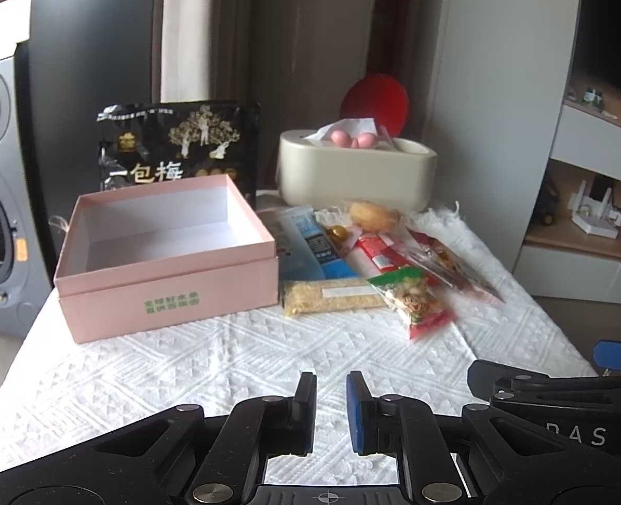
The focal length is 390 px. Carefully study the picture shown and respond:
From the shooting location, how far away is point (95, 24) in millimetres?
565

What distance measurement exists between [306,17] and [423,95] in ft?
1.442

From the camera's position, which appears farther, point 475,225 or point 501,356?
point 475,225

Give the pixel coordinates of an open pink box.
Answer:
(164, 255)

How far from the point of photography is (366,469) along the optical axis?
0.224m

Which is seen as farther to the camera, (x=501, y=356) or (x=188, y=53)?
(x=188, y=53)

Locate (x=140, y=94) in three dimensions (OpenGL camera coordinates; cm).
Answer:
(-31.4, 29.8, -63.3)

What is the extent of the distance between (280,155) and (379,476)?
46.1 centimetres

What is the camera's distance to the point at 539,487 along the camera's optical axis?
5.1 cm

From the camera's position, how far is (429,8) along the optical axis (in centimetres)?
99.4

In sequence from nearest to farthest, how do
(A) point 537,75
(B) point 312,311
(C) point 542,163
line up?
(B) point 312,311 < (A) point 537,75 < (C) point 542,163

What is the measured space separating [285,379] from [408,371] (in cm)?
10.3

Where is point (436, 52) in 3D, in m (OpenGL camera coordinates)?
(0.356, 0.590, -0.984)

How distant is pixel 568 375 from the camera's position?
304mm

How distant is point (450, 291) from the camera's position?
418 millimetres

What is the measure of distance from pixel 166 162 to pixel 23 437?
411mm

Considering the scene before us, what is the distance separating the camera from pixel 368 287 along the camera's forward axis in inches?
14.64

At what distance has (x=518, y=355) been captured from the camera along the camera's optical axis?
12.99 inches
